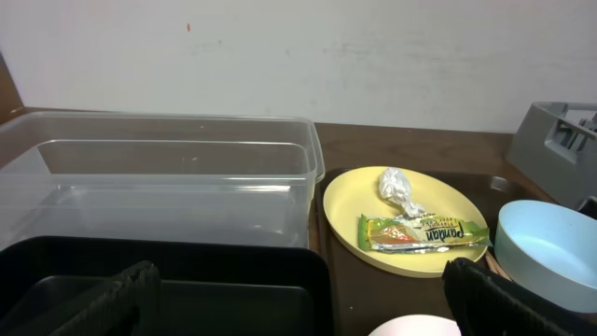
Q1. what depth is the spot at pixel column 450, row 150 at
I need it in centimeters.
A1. Approximately 53.8 cm.

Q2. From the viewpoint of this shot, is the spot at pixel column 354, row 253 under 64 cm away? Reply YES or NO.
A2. YES

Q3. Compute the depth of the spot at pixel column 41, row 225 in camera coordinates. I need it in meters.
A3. It's about 0.282 m away.

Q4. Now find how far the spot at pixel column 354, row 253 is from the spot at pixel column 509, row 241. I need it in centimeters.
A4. It's about 14.6 cm.

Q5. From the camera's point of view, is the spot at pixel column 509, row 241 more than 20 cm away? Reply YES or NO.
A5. YES

